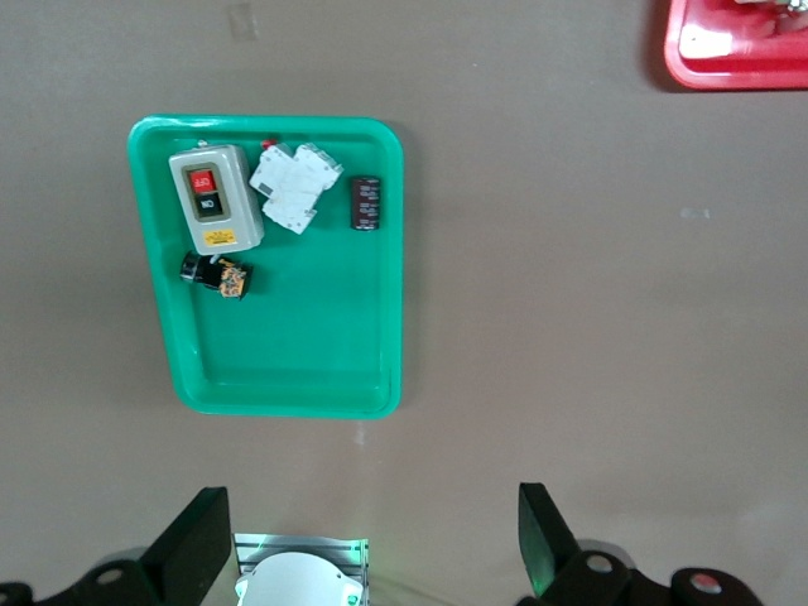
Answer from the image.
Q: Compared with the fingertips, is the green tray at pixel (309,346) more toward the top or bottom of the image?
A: Top
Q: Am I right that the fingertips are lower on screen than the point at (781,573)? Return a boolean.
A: False
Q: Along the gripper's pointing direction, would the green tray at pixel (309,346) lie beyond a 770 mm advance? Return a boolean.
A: False
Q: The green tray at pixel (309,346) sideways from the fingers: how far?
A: Left: 10.5 cm
